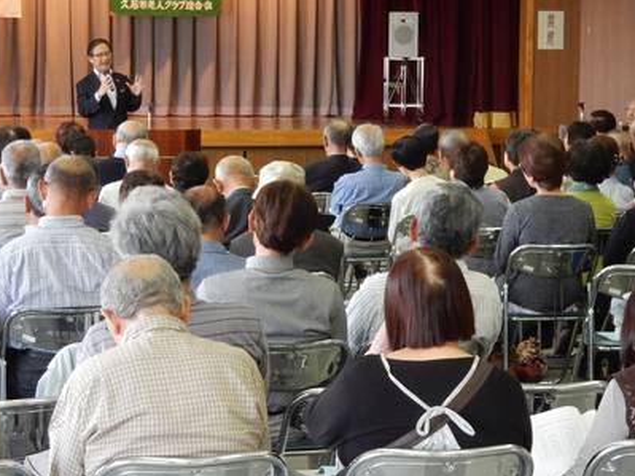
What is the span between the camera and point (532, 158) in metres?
6.94

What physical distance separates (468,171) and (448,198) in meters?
2.50

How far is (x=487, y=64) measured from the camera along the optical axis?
15886 millimetres

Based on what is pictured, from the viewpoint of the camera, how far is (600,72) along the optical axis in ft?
50.8

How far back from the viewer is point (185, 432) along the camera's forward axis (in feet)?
11.2

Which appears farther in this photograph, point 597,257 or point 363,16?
point 363,16

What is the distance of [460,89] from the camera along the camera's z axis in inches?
638

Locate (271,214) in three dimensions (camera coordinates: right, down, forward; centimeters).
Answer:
(-14, -7, 483)

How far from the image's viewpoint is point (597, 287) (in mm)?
6064

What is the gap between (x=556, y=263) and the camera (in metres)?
6.61

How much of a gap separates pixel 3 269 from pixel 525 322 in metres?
2.49

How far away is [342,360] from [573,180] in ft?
11.4

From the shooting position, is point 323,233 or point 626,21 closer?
point 323,233

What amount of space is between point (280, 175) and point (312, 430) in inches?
143

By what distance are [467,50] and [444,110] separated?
68cm

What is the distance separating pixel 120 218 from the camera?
169 inches

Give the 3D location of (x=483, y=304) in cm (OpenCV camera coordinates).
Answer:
(53, 21, 502)

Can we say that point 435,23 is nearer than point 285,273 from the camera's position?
No

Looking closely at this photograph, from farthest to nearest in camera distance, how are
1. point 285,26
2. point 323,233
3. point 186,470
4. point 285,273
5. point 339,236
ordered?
point 285,26, point 339,236, point 323,233, point 285,273, point 186,470

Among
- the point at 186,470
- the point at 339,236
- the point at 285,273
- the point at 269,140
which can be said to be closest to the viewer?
the point at 186,470

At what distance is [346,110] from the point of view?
661 inches

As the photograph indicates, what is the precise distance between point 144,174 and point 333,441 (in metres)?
3.26

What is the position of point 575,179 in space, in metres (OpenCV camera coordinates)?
(1.27, -0.29, 7.73)
